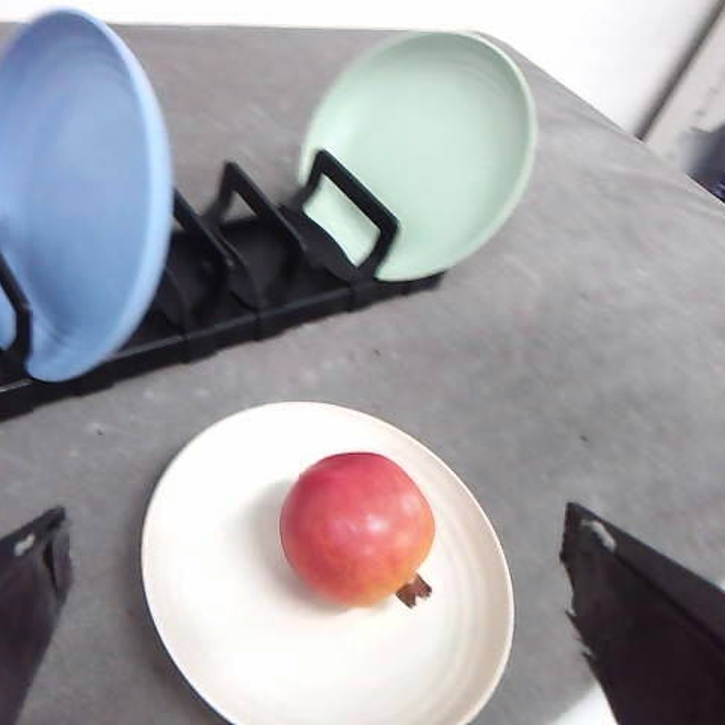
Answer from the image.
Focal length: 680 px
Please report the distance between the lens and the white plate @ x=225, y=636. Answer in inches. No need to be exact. 14 in
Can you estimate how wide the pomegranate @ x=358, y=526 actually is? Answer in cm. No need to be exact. 8 cm
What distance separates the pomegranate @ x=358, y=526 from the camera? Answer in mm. 339 mm
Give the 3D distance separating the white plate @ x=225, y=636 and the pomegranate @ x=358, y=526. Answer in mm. 89 mm
